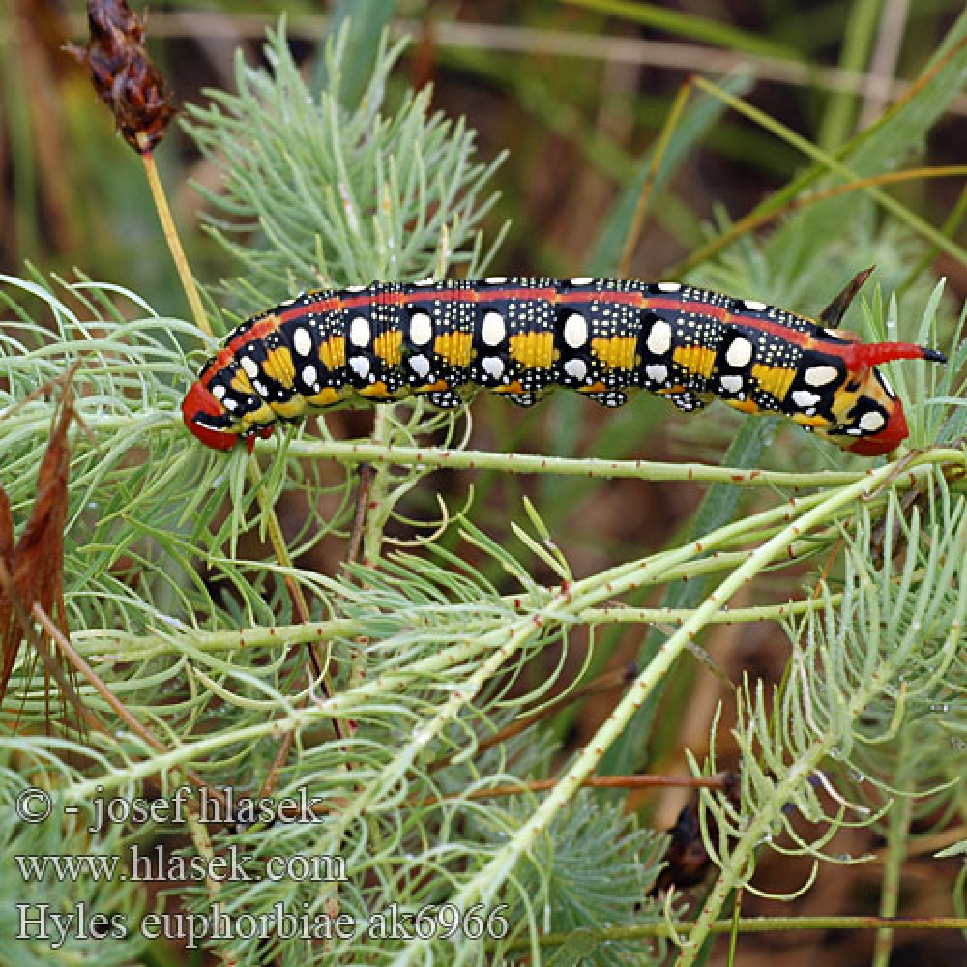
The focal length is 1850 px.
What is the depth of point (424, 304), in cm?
21.3
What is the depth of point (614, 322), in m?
0.21
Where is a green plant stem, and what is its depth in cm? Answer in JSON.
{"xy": [352, 629], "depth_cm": 18.1}
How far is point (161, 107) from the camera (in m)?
0.20
